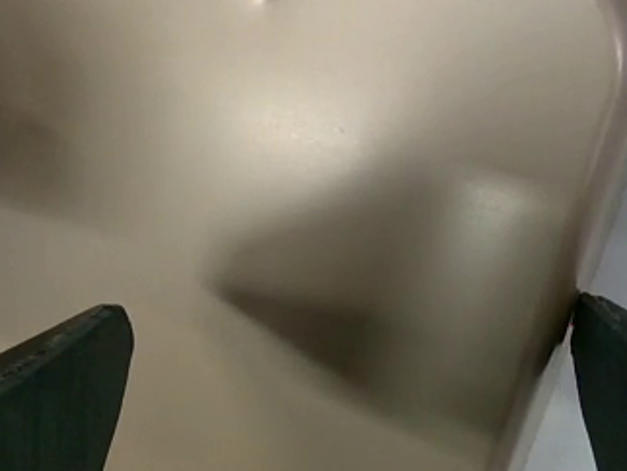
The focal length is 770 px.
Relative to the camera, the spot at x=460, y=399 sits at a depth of 14.4 cm.
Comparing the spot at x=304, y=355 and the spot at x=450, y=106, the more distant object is the spot at x=304, y=355.
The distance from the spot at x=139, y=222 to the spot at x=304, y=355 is 4.7 cm.
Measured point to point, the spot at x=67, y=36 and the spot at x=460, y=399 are 11.0 cm apart.
